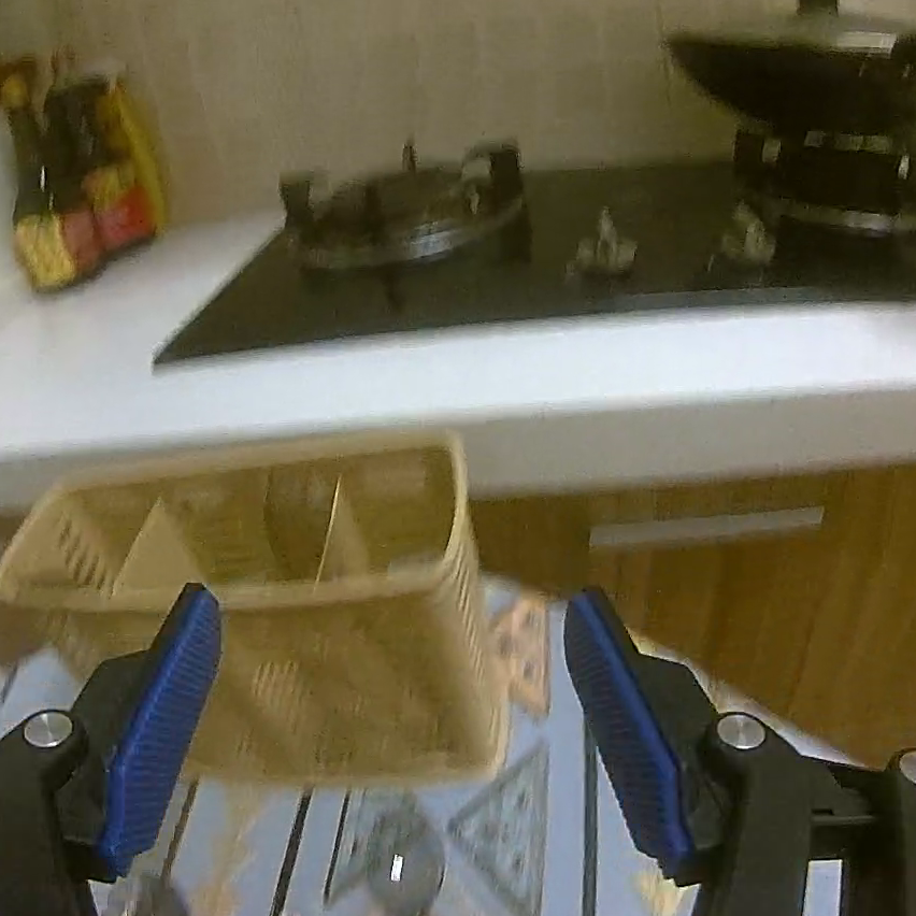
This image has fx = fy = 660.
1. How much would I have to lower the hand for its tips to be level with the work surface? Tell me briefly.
I'd estimate 18.1 centimeters.
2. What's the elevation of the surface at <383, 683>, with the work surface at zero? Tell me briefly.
It's 9.0 centimeters up.
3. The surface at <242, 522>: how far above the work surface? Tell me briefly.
It's 11.3 centimeters up.
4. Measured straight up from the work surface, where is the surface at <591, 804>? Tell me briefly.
It's 0.0 centimeters up.
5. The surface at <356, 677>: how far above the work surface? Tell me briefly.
Its height is 9.6 centimeters.
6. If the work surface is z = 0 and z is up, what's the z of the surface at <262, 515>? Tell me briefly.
It's 11.6 centimeters up.
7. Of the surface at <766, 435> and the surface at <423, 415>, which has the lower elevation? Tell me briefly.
It's the surface at <766, 435>.
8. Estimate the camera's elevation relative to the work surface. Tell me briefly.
The camera is at 28.4 centimeters.
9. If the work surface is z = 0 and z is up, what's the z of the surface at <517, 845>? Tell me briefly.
It's 0.0 centimeters up.
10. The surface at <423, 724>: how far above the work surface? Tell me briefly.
Its height is 5.6 centimeters.
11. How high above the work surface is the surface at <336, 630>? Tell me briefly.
Its height is 12.5 centimeters.
